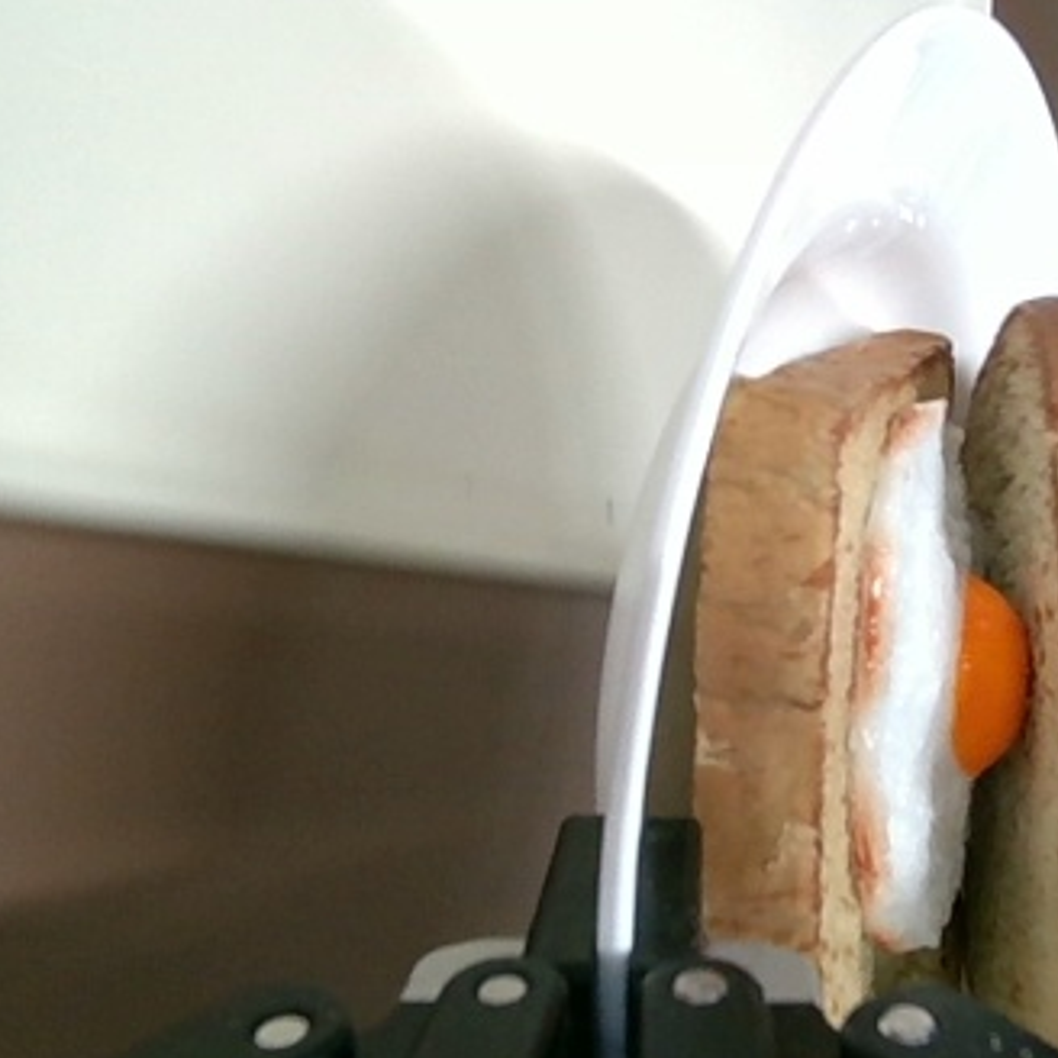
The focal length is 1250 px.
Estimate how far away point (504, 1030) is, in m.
0.111
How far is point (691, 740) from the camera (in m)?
0.156
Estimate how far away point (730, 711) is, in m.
0.152
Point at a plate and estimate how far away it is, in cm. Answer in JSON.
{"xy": [914, 211], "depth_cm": 24.0}
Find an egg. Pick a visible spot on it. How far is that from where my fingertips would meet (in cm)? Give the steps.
Where the fingertips would meet: pixel (628, 890), depth ≈ 16.4 cm
Egg: pixel (943, 643), depth ≈ 18.1 cm
Ahead = object depth − fingertip depth = 18.1 − 16.4 = 1.7 cm
Right of the fingertips ≈ 4.5 cm
Down from the fingertips ≈ -3.0 cm
Total distance = √(ahead² + right² + down²) = √(1.7² + 4.5² + (-3.0)²) = 5.7 cm
